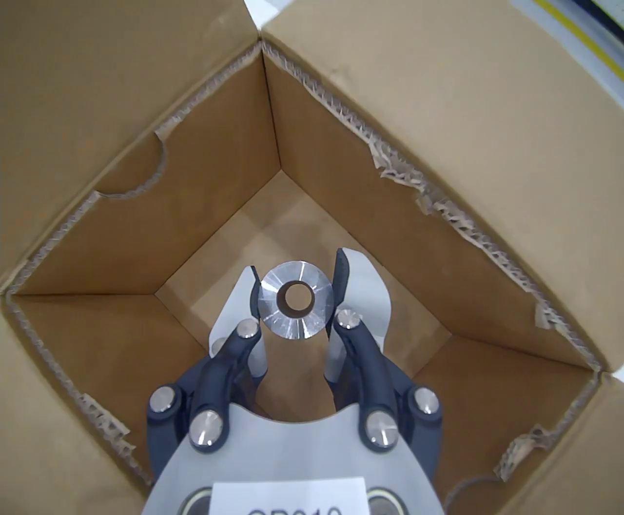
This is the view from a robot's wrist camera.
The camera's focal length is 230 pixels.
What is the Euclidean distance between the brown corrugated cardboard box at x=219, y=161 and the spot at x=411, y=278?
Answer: Looks like 224 mm.
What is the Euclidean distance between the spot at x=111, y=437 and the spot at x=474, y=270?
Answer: Looks like 250 mm.
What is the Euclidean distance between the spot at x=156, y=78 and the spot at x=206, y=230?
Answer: Looks like 164 mm.
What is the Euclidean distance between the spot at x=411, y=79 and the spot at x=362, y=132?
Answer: Looks like 46 mm.
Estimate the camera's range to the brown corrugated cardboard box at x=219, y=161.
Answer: About 198 mm from the camera.
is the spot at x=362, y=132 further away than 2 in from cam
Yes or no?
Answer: yes
